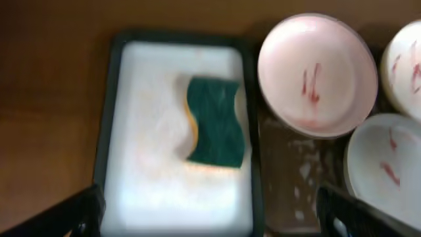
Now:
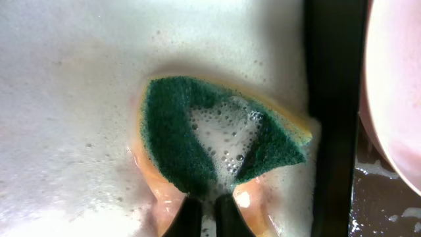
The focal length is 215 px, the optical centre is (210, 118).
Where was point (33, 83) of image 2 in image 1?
[160, 84]
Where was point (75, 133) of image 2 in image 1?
[172, 100]
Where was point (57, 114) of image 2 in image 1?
[167, 93]
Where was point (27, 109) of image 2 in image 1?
[157, 91]
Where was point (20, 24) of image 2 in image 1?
[160, 67]
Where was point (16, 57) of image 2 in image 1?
[157, 76]
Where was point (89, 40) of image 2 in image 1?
[180, 73]
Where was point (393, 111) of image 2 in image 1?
[283, 103]
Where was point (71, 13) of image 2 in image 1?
[175, 65]
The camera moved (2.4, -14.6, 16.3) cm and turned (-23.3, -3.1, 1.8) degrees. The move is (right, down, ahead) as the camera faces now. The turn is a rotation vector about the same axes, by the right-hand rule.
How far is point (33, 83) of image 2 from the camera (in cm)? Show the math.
Match in image 1: (160, 84)
Lens distortion: small
Without the rotation = (160, 84) rotated by (23.3, 3.1, -1.8) degrees = (162, -15)
Disparity in x = 162 - 33 = 129 px
Pixels from centre = 162 - 210 = -48 px
Depth = (focal length × move right - pixels from centre × move ahead) / disparity = (215 × 2.4 - (-48) × 16.3) / 129 = (516 - (-782.4)) / 129 = 1298.4 / 129 = 10.1 cm
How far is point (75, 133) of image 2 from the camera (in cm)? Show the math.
Match in image 1: (172, 100)
Lens distortion: small
Without the rotation = (172, 100) rotated by (23.3, 3.1, -1.8) degrees = (178, 5)
Disparity in y = 5 - 133 = -128 px
Pixels from centre = 5 - 118 = -113 px
Depth = (focal length × move down - pixels from centre × move ahead) / disparity = (215 × (-14.6) - (-113) × 16.3) / (-128) = (-3139 - (-1841.9)) / (-128) = -1297.1 / (-128) = 10.1 cm
